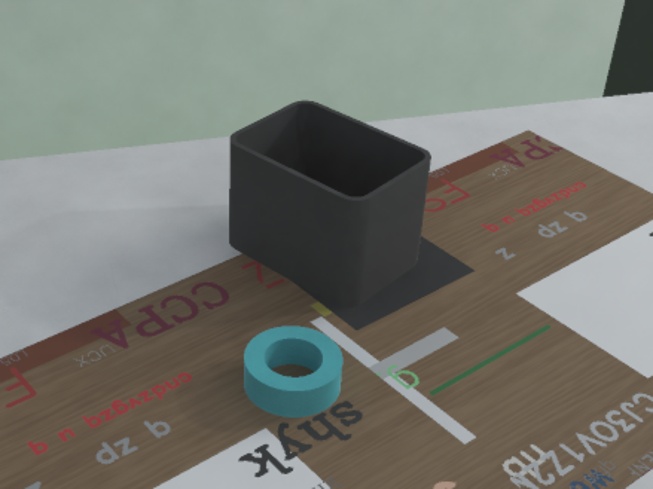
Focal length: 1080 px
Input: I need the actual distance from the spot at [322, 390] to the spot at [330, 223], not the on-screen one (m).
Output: 0.105
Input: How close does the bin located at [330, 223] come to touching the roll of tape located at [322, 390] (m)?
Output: 0.048
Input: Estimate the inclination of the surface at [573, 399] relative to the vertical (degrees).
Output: 90
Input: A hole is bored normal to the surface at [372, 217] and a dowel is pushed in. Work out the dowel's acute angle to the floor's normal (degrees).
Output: 90
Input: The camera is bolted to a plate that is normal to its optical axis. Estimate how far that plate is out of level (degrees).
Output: 55
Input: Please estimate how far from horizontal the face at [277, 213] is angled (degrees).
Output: 90
